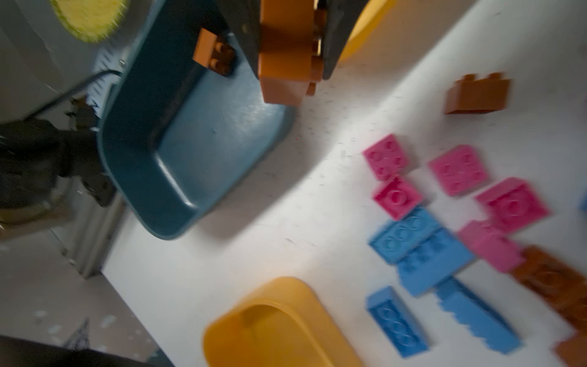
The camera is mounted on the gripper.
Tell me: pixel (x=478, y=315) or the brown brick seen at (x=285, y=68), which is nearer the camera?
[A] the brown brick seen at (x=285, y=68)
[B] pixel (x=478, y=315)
A
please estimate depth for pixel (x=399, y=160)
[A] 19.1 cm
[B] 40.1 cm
A
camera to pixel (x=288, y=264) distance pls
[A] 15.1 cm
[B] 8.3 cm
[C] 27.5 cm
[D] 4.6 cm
C
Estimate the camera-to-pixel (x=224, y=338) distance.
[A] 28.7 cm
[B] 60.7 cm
A
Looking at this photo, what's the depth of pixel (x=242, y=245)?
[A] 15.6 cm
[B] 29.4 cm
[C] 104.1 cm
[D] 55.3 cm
B
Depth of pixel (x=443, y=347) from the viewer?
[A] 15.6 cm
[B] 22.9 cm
B
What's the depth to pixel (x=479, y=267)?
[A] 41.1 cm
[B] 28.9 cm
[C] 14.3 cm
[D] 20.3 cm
D
